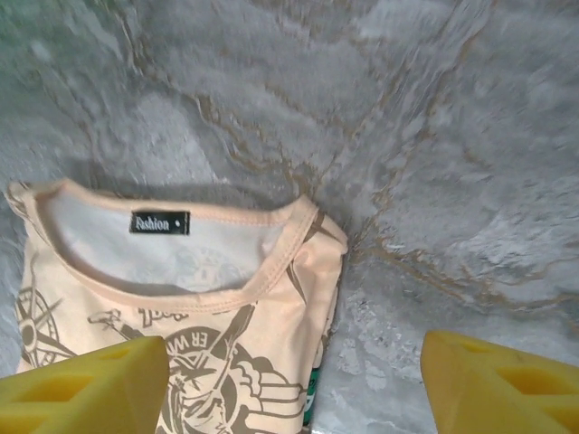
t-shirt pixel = (182, 299)
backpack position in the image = no backpack in view
